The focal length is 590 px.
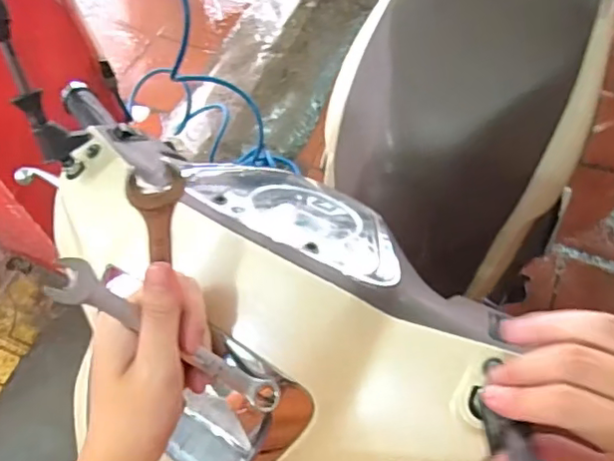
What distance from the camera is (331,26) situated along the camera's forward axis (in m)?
2.052

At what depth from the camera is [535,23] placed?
90.9 cm

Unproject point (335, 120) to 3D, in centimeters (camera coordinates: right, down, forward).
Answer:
(5.0, -19.6, 104.4)

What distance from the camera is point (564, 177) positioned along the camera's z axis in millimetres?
1003

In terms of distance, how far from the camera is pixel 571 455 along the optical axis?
28.1 centimetres

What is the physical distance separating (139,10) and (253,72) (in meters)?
0.665

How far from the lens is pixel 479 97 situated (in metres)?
0.894

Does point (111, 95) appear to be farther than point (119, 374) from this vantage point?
Yes

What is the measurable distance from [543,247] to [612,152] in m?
0.911

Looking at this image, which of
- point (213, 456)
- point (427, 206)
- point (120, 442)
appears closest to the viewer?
point (120, 442)

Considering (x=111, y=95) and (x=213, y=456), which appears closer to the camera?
(x=213, y=456)

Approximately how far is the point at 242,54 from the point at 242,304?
1.804 meters

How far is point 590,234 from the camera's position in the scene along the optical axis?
1.668 metres

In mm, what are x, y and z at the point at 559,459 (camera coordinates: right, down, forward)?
(120, 108, 283)

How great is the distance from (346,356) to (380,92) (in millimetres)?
620

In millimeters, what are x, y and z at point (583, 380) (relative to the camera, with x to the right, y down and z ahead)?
(125, 68, 270)

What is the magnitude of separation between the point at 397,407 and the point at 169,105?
5.635 feet

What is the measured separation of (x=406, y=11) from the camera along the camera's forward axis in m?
0.945

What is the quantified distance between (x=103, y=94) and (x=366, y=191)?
0.735 m

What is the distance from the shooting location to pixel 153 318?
0.319 metres

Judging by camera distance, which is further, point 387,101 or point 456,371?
point 387,101

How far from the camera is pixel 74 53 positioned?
4.007ft

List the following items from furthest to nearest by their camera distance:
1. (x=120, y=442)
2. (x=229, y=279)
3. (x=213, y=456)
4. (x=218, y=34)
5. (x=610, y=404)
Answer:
(x=218, y=34) → (x=213, y=456) → (x=229, y=279) → (x=120, y=442) → (x=610, y=404)
